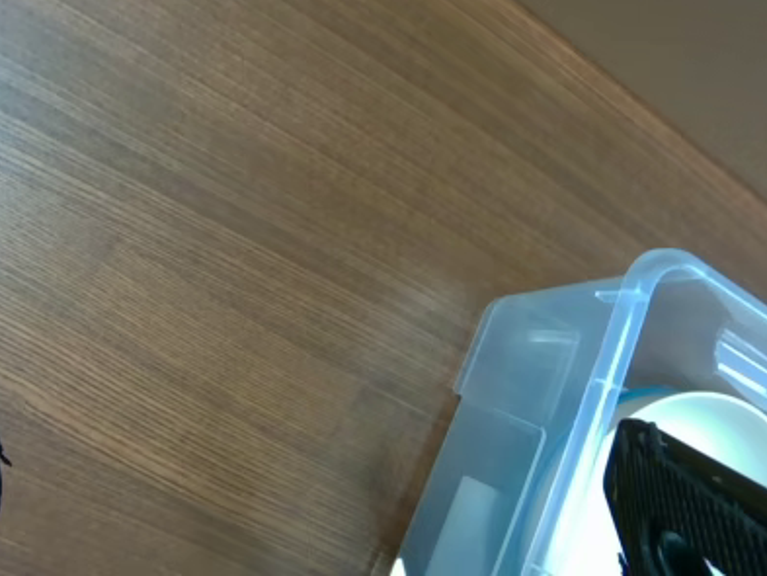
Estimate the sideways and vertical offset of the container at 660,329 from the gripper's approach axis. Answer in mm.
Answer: right 189 mm, down 126 mm
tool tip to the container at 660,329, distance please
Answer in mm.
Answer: 308 mm
